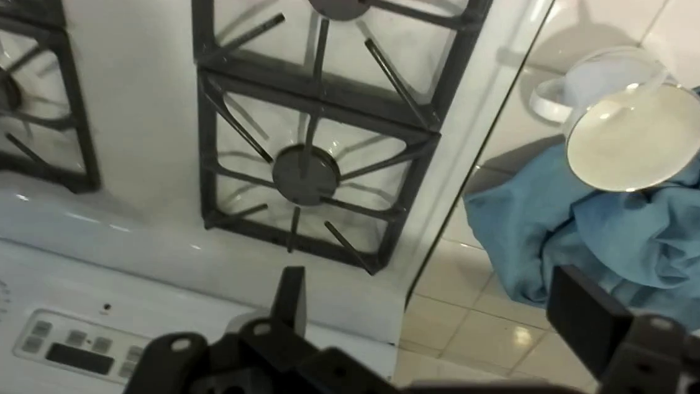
Input: If the camera had to face away from the mug handle, which way would it rotate, right or left?
Output: Left
Input: If only the left half of the picture were blacked out, would the white mug be mostly blacked out too?
Output: No
Input: Is a small leftward camera yaw a good way to centre the white mug?
Output: No
Input: Poking the mug handle so it moves away from the image's vertical centre line: left or right side?
Output: Left
